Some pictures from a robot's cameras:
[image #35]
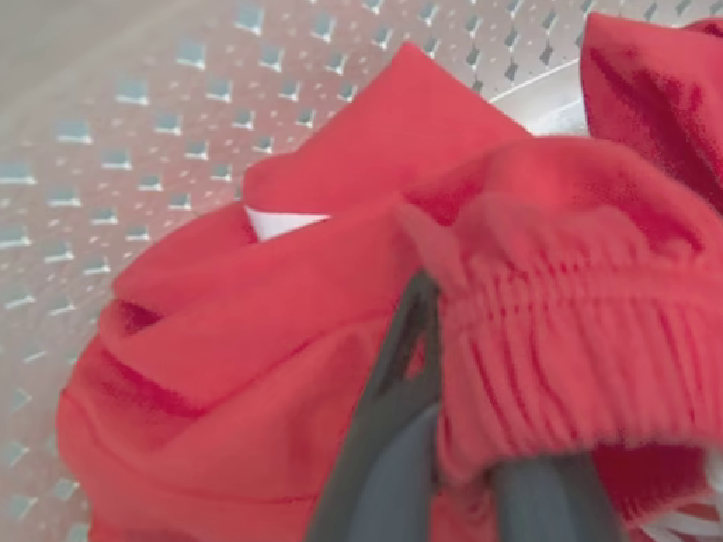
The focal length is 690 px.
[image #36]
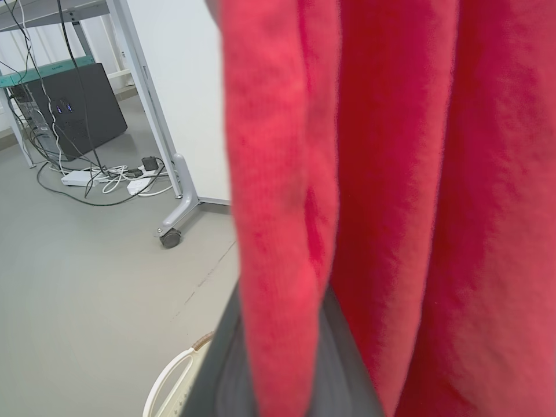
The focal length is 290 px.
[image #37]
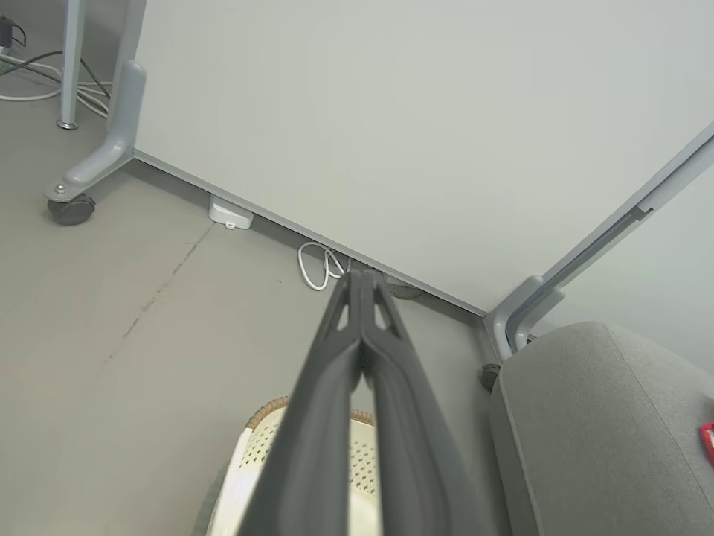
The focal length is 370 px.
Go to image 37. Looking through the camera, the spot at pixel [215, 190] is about 0.774 meters away.
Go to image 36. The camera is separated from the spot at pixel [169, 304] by 0.724 meters.
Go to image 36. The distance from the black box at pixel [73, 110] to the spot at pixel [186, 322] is 1.533 meters.
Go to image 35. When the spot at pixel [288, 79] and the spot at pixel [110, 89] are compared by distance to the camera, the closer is the spot at pixel [110, 89].
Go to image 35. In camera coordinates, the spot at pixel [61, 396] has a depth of 0.158 meters.
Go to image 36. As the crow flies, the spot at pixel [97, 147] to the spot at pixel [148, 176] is 0.851 meters.
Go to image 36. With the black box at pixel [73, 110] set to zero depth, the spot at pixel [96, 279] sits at -0.745 meters.
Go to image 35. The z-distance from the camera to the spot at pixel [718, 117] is 0.129 meters.
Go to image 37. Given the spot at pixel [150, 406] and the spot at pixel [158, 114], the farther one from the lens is the spot at pixel [158, 114].
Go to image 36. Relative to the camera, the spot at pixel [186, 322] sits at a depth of 0.675 meters.
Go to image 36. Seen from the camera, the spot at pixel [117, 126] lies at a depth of 2.045 meters.
